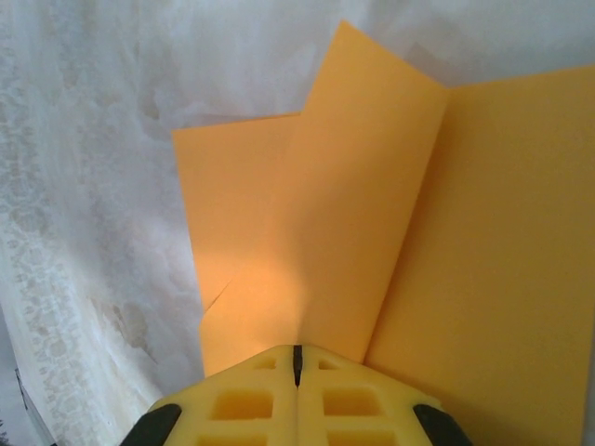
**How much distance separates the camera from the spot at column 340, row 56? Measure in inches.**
2.6 in.

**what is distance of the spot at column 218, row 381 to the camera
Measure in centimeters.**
7.2 cm.

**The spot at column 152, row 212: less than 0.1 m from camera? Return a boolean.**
False

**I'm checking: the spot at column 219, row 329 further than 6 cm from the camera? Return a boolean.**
True

